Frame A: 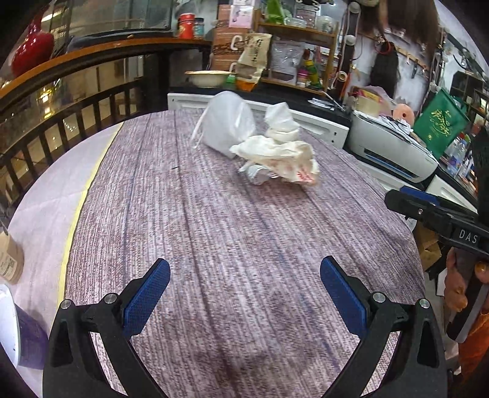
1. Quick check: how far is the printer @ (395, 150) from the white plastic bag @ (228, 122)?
about 62.1 cm
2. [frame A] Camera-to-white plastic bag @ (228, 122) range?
about 24.3 cm
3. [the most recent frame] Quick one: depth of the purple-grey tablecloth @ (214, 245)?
about 18.8 cm
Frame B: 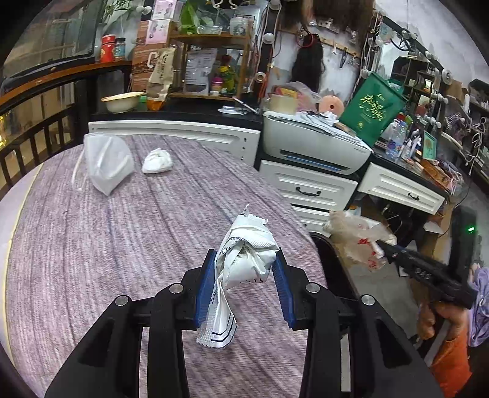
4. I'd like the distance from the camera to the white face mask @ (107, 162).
about 23.3 cm
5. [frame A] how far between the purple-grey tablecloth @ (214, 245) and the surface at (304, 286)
about 9.9 cm
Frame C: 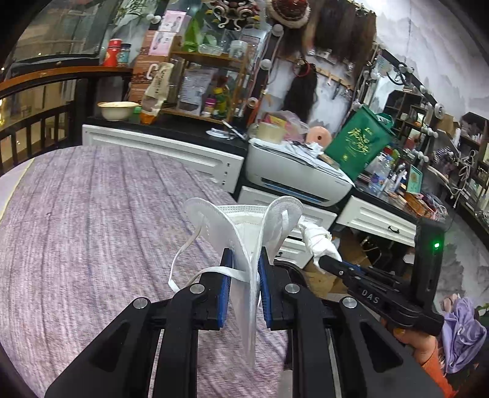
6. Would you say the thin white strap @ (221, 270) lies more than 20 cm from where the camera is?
nope
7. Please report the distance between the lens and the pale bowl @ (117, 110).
about 55.3 cm
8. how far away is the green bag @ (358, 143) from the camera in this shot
about 67.8 cm
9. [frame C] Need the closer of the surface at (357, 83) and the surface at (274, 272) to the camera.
the surface at (274, 272)
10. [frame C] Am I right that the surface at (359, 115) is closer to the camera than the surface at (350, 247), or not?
yep
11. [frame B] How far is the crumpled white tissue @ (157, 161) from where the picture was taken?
about 32.8 cm
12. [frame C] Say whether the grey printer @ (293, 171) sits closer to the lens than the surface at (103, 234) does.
nope
